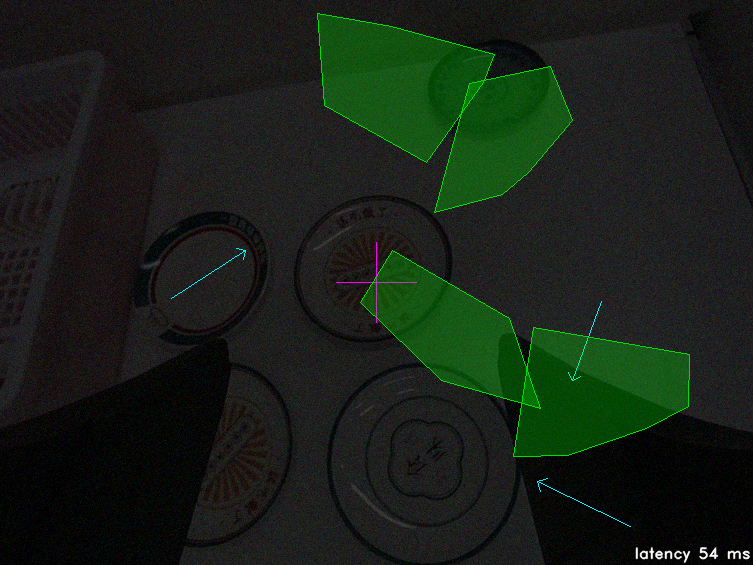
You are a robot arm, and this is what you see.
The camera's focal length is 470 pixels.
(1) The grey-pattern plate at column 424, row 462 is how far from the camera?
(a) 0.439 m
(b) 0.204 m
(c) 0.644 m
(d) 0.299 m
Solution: a
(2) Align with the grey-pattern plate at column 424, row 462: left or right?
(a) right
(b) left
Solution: a
